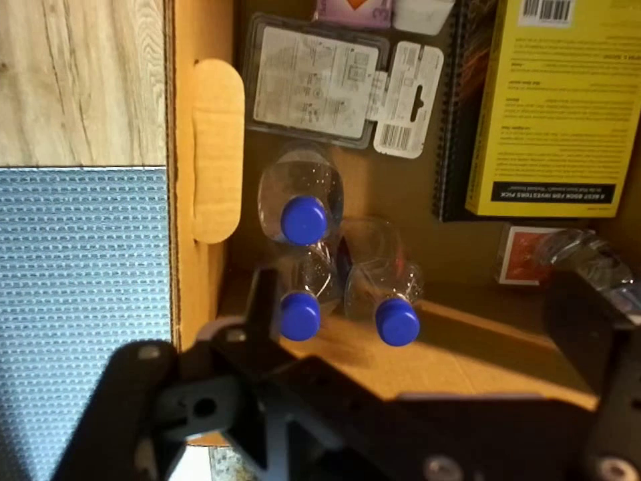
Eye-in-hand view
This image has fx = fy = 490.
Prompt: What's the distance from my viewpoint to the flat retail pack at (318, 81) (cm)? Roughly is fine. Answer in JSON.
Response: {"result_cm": 44}

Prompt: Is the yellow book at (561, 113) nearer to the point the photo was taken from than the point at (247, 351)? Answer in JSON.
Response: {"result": false}

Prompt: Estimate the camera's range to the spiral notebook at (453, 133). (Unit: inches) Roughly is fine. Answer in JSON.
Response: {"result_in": 19}

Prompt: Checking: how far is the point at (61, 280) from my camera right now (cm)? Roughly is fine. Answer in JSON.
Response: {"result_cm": 139}

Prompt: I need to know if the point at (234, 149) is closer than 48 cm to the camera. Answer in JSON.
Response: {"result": true}

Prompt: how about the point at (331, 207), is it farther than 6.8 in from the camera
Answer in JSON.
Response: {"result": true}

